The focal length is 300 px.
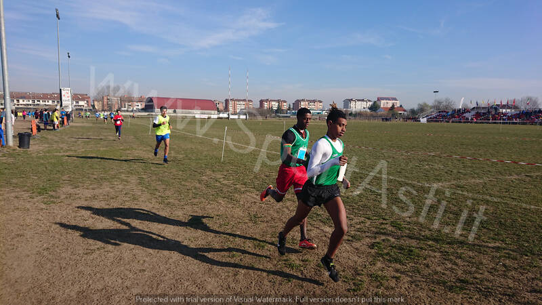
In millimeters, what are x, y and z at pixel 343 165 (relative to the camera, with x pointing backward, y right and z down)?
(-3625, 866, 158)

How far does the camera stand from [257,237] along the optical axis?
5.06 m

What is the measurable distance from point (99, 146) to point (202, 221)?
14533mm

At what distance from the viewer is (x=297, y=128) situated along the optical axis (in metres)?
4.70

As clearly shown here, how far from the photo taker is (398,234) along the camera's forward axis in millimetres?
5211

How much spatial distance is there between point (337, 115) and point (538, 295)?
3.12 metres

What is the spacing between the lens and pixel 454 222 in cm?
585

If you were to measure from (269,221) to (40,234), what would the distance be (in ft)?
12.6

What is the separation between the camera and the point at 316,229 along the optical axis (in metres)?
5.47

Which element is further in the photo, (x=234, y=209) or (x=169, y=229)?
(x=234, y=209)

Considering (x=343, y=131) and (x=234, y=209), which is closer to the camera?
(x=343, y=131)

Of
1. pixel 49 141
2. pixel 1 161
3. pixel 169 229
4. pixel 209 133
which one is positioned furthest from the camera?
pixel 209 133

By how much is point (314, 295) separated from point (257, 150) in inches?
510

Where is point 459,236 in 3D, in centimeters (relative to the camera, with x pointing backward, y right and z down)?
(-517, 323, 144)

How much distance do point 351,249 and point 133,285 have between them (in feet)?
10.1

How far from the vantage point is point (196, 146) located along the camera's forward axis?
17.6m

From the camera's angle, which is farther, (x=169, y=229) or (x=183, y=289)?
(x=169, y=229)

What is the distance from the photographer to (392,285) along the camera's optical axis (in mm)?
3660

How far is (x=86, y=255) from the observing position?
167 inches

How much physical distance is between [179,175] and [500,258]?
8.31 meters

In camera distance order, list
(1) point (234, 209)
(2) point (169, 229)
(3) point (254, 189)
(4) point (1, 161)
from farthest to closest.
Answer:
(4) point (1, 161) → (3) point (254, 189) → (1) point (234, 209) → (2) point (169, 229)

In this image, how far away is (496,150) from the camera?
17578 mm

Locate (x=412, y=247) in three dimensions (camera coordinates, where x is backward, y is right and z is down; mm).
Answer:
(-4742, 2228, 1483)
